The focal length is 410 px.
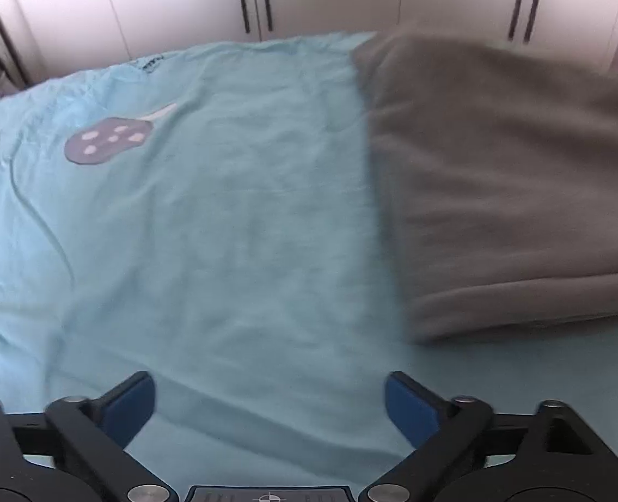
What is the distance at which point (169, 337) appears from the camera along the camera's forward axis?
0.25 m

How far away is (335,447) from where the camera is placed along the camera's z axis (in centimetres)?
20.4

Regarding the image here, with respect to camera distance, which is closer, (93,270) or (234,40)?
(93,270)

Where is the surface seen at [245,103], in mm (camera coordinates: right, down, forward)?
(-58, -143, 374)

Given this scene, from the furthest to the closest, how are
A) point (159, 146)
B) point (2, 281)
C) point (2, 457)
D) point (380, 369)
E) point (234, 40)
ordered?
point (234, 40), point (159, 146), point (2, 281), point (380, 369), point (2, 457)

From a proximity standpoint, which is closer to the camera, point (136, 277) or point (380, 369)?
point (380, 369)

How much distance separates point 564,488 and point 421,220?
0.17 meters

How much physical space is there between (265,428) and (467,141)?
0.680ft

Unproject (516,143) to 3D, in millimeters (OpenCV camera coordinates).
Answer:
(134, -71, 233)

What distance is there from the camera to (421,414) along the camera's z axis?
11.1 centimetres

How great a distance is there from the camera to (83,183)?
0.33 meters

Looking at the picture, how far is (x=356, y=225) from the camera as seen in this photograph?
0.28 m

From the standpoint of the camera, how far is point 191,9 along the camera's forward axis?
104.6cm

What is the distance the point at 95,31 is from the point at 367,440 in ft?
4.56

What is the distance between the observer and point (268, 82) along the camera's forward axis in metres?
0.39

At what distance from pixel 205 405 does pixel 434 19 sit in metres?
1.26

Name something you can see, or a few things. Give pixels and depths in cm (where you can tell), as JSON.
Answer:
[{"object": "sheet", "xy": [157, 223], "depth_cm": 29.6}, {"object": "pants", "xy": [527, 180]}]

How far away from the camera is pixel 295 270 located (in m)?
0.27
